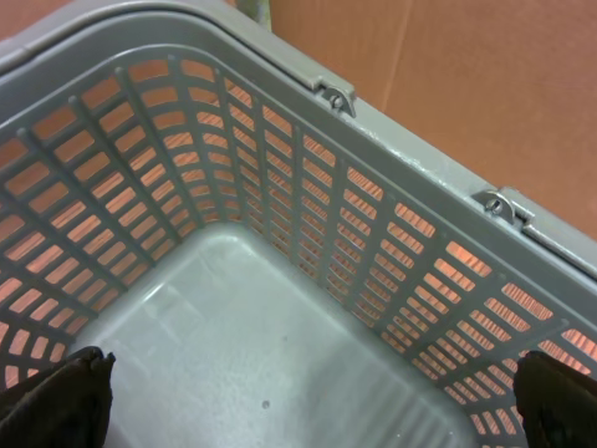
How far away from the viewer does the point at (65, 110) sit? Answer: 0.267 metres.
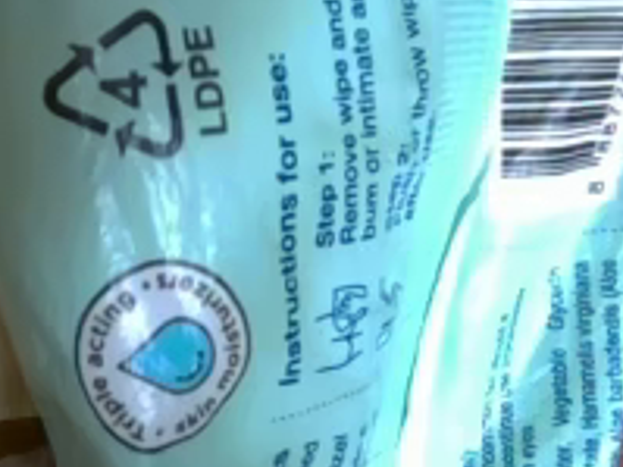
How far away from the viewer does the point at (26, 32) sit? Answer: 0.069 metres.
